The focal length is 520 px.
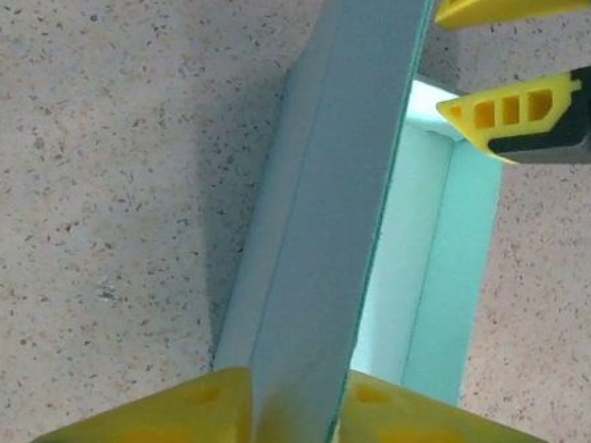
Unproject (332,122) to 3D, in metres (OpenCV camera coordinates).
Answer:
(0.007, -0.019, 0.098)

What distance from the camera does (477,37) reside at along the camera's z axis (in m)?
0.294

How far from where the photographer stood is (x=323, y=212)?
0.091m

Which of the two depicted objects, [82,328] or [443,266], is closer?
[82,328]

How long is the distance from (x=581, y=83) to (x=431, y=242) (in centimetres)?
12.5

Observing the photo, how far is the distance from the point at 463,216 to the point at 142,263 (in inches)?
6.34

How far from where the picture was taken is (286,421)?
0.271ft

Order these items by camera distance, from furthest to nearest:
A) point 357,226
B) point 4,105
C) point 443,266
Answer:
1. point 443,266
2. point 4,105
3. point 357,226

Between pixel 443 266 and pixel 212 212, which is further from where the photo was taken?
pixel 443 266

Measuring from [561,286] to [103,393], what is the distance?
25.9cm

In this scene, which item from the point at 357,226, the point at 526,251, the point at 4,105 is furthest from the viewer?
the point at 526,251

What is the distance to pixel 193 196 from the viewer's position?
24.3 cm

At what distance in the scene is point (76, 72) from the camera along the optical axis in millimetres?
227

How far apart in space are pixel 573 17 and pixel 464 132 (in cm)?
17.1

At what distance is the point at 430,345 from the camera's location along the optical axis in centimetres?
26.5

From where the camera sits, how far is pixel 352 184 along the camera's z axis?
0.082 m

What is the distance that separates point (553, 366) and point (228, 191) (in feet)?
0.713

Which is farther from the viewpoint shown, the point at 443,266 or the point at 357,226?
the point at 443,266

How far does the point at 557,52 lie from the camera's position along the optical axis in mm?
312

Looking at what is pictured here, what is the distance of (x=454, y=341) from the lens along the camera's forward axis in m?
0.254

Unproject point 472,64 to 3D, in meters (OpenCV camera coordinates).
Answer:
(0.101, -0.090, 0.293)

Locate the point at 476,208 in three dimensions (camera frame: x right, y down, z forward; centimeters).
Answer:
(9.1, -0.7, 26.1)

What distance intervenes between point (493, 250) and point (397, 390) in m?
0.236
